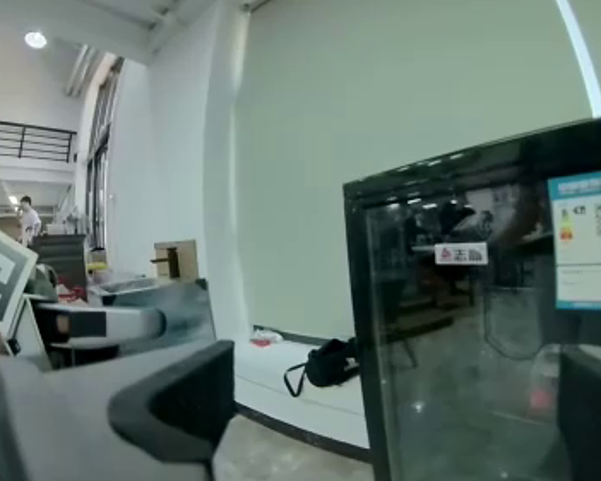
Could you figure out which of the fridge at (524,358) and point (213,204) is farther away?
point (213,204)
I want to know how far point (577,110) is from the camera. (Unit: inches)
18.2
Calculate the distance from point (351,100) to the fridge at (524,358). (Unit: inches)
44.3
Estimate, in the real 3D scene, the distance from point (552,43) to point (577,110). (Unit: inches)
11.4
Point (303,219) and point (584,120): distance? (Unit: inches)
45.0
